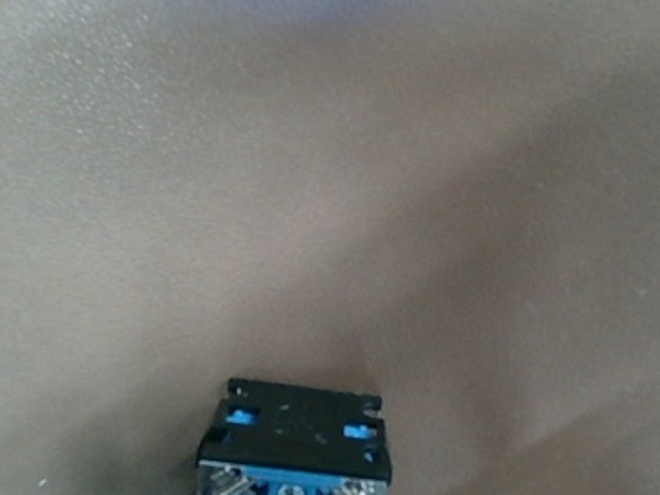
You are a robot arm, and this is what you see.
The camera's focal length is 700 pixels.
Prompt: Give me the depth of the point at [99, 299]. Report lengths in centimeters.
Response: Close to 14.0cm.

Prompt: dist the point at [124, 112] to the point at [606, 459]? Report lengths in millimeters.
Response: Around 122mm.

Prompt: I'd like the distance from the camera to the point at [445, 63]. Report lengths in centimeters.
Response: Roughly 12.3cm from the viewpoint.

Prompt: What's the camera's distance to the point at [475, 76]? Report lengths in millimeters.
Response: Looks like 123mm.

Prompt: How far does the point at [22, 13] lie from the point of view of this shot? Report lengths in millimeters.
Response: Somewhere near 124mm.

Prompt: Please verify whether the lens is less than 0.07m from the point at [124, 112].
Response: No.

